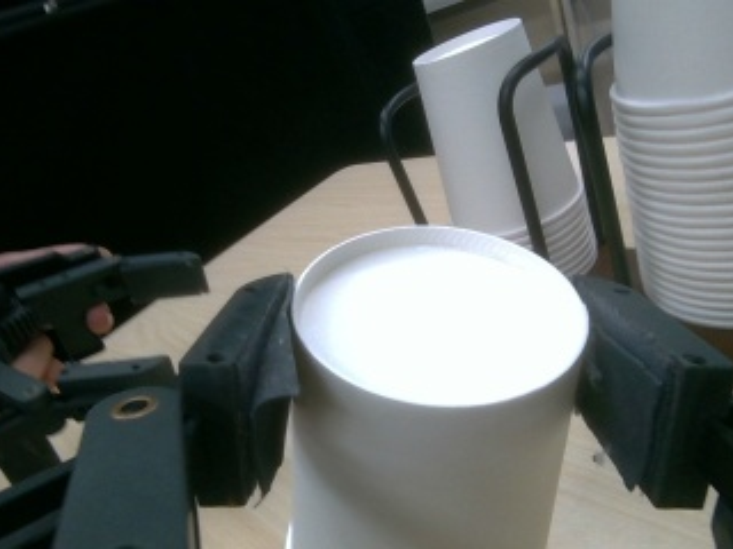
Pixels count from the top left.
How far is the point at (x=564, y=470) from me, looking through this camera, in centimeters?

Around 18.9cm.

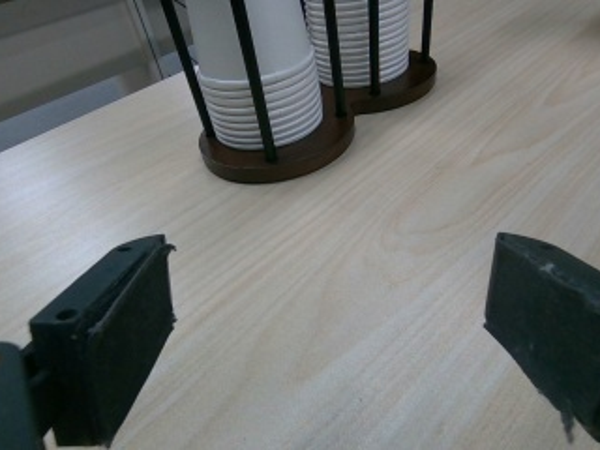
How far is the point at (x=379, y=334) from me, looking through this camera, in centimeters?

Around 15.3cm.

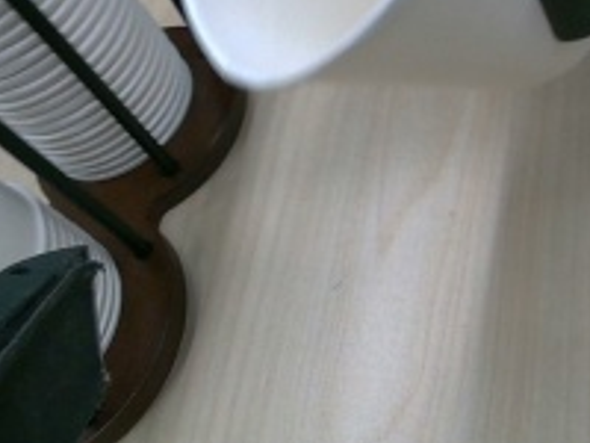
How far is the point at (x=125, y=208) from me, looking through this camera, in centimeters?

Around 26.1cm.

